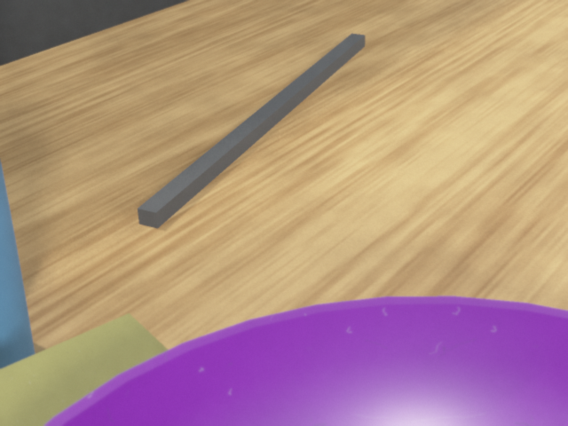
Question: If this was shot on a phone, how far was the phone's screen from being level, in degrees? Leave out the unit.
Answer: 60

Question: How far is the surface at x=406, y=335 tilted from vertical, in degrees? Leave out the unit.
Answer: 10

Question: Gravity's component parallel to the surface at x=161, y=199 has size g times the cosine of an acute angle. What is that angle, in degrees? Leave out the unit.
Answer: 90

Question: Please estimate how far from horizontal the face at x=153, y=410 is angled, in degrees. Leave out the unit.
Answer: 80

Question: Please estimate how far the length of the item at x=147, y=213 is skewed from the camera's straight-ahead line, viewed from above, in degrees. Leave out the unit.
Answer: 26

